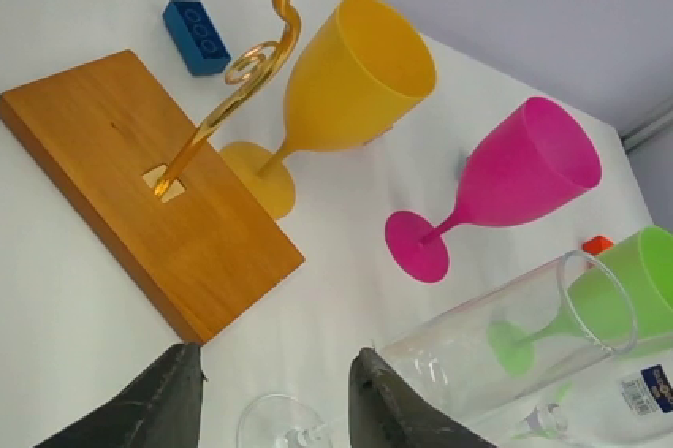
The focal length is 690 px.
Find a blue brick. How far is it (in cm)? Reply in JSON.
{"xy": [190, 26], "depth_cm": 57.3}
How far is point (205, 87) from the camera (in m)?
0.58
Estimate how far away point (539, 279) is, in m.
0.28
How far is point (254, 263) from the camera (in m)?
0.49
